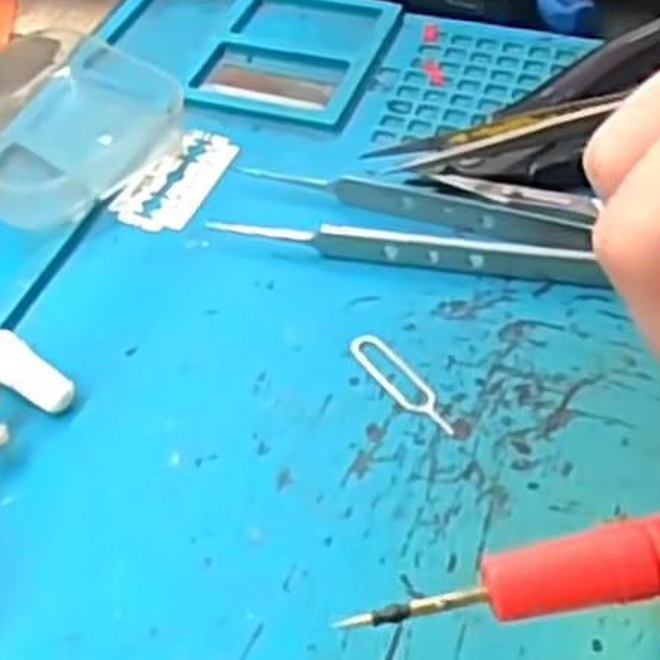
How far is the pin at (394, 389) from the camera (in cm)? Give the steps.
Opposite edges: (355, 337), (454, 436)
True span ≈ 3.0 cm
Span in the image = √((454 − 355)² + (436 − 337)²) = 140 px
Focal length ≈ 1070 px
Distance from the camera = focal length × true span / span in the image = 1070 × 3.0 / 140 = 22.9 cm
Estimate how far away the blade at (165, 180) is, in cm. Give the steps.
Opposite edges: (134, 226), (225, 136)
True span ≈ 3.5 cm
Span in the image = √((225 − 134)² + (226 − 136)²) = 128 px
Distance from the camera = focal length × true span / span in the image = 1070 × 3.5 / 128 = 29.3 cm
